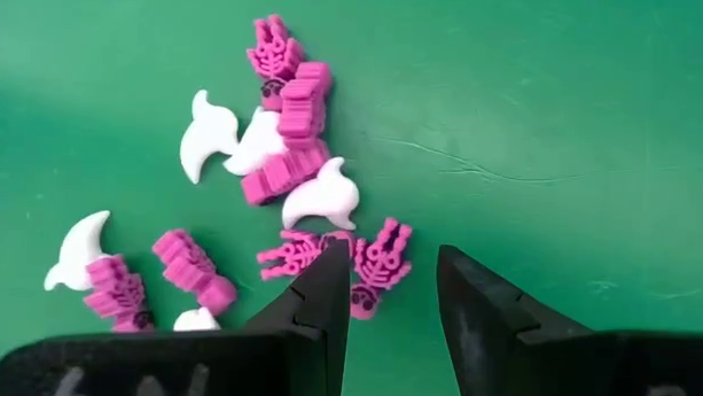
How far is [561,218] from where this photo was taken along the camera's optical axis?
0.111 meters

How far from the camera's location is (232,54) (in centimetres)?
14.1

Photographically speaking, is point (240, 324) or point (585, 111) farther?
point (240, 324)

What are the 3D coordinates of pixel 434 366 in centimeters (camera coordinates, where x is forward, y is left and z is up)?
(12.1, -2.7, -5.5)

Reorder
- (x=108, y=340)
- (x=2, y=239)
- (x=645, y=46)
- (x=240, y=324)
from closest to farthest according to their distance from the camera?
1. (x=108, y=340)
2. (x=645, y=46)
3. (x=240, y=324)
4. (x=2, y=239)

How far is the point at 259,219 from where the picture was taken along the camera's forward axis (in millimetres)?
137

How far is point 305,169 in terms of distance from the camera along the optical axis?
12.3cm

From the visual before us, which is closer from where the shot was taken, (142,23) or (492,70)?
(492,70)

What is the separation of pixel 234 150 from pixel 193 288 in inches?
1.98

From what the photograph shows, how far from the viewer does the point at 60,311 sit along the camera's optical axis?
0.517ft

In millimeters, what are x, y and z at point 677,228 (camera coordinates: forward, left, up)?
(104, -94, -9)

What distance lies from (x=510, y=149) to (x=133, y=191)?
140 millimetres

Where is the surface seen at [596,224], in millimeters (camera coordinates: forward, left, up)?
(108, -73, -8)

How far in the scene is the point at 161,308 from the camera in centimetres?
14.7

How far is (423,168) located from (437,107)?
2.0cm

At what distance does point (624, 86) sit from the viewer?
109 mm

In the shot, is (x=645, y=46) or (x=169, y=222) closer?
(x=645, y=46)

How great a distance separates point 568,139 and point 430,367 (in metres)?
0.084

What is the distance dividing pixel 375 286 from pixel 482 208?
43 mm

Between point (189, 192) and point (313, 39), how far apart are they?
7.3 cm

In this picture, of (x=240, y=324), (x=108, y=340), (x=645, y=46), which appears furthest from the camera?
(x=240, y=324)

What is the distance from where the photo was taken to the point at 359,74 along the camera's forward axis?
127 millimetres

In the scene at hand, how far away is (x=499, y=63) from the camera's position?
11.7 centimetres
